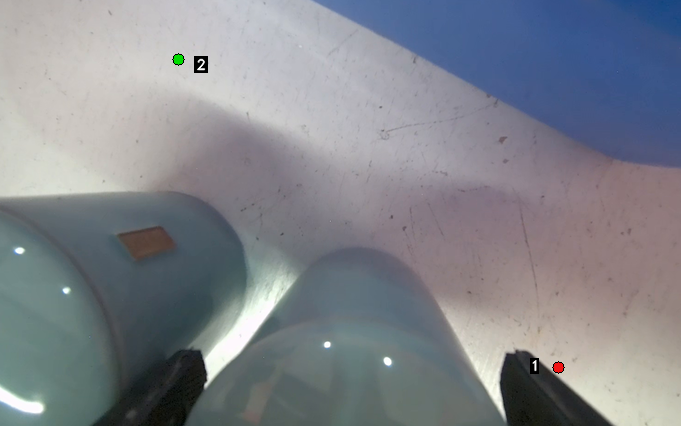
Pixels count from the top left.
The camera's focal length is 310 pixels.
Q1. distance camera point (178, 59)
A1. 0.152m

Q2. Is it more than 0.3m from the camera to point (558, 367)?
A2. no

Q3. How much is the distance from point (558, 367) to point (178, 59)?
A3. 0.229m

